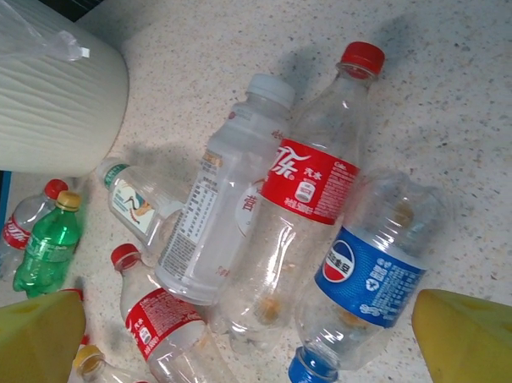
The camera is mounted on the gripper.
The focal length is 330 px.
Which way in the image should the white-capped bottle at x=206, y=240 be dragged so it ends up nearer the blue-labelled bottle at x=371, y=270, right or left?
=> Right.
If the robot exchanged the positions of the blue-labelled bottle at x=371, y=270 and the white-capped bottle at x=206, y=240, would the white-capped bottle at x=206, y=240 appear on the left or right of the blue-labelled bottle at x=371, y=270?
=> Right.
